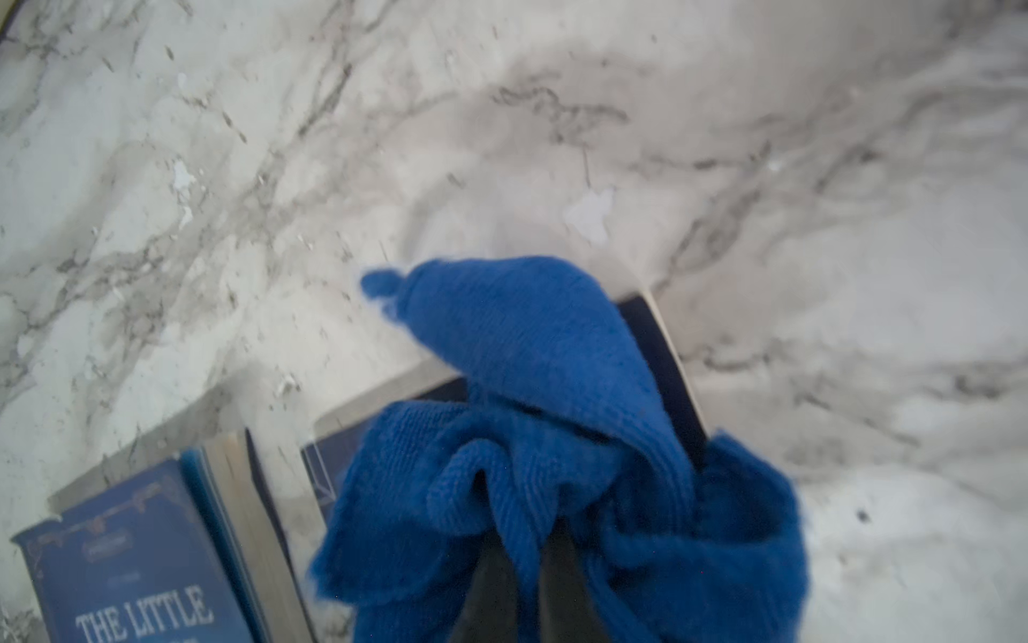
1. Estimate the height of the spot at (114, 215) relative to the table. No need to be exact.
roughly 0.00 m
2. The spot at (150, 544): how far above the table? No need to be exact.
roughly 0.02 m
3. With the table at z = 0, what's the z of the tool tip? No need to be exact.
roughly 0.02 m
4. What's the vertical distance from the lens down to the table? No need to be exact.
roughly 0.11 m
